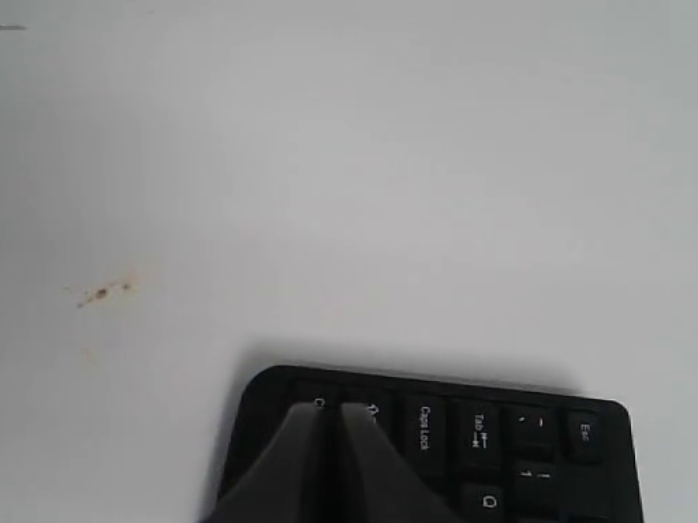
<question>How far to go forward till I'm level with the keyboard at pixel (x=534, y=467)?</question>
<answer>Estimated 3.7 in.</answer>
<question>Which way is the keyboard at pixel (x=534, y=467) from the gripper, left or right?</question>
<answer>It's right for the keyboard at pixel (x=534, y=467).</answer>
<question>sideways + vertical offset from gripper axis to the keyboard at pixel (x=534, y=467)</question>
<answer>It's 2.8 in to the right and 2.3 in down.</answer>
